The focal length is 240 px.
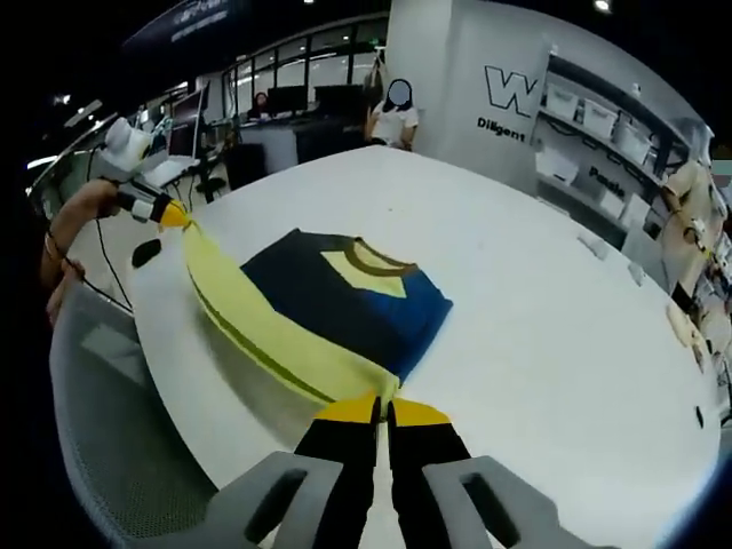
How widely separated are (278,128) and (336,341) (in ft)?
7.62

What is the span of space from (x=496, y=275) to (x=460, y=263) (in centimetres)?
7.5

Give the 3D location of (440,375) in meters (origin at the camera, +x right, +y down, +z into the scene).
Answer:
(0.075, 0.108, 0.274)

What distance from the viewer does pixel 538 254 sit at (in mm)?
492

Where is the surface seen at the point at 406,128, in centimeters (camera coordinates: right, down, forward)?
(23.6, -138.0, 177.0)

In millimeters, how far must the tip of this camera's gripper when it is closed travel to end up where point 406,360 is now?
158

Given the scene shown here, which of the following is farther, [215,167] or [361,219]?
[215,167]

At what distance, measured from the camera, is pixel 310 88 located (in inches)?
115.04

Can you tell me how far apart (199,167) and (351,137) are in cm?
176.2

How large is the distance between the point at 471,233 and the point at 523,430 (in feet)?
1.38

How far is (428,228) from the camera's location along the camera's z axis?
1.675 ft

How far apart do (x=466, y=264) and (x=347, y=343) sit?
0.880 ft

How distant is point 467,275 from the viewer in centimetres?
41.0

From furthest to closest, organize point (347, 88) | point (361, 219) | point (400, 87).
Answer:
point (347, 88) > point (400, 87) > point (361, 219)

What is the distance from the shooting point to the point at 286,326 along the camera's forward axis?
158 mm

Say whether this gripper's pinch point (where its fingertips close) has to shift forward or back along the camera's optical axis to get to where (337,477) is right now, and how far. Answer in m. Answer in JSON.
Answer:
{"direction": "back", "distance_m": 0.076}

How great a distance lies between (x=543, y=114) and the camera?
1467mm

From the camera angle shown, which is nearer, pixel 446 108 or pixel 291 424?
pixel 291 424

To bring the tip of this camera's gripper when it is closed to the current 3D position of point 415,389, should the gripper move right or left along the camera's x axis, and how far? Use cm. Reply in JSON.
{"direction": "right", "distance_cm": 3.1}

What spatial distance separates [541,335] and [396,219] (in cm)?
38.1

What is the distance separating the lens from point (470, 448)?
208 mm

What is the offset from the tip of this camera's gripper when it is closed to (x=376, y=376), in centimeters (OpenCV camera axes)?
(-1.3, -0.3, 0.6)

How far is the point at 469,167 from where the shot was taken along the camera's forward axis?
2.27 meters

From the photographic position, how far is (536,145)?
1504 mm

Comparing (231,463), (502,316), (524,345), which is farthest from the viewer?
(502,316)

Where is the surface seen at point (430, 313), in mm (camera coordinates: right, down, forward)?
(72, 38, 335)
